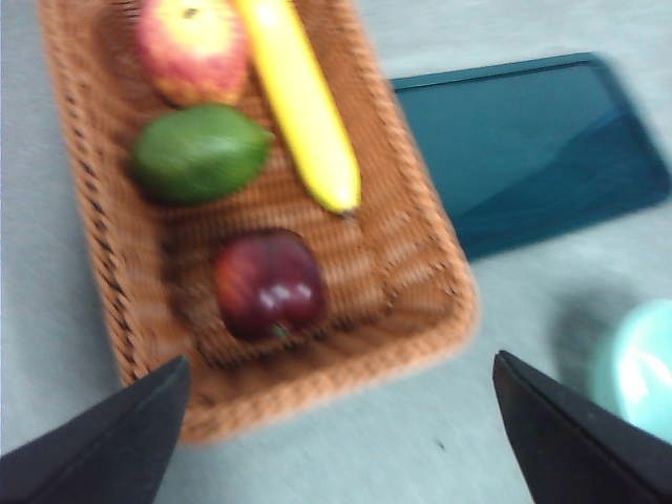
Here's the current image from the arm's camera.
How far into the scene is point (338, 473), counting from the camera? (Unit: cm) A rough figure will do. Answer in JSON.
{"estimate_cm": 29}
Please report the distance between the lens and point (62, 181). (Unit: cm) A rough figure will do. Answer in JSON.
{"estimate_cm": 31}
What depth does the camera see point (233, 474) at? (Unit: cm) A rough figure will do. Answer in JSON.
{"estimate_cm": 28}
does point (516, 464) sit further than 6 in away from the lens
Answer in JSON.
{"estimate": true}
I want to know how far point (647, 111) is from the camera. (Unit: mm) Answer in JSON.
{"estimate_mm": 468}
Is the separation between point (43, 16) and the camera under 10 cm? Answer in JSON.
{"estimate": false}
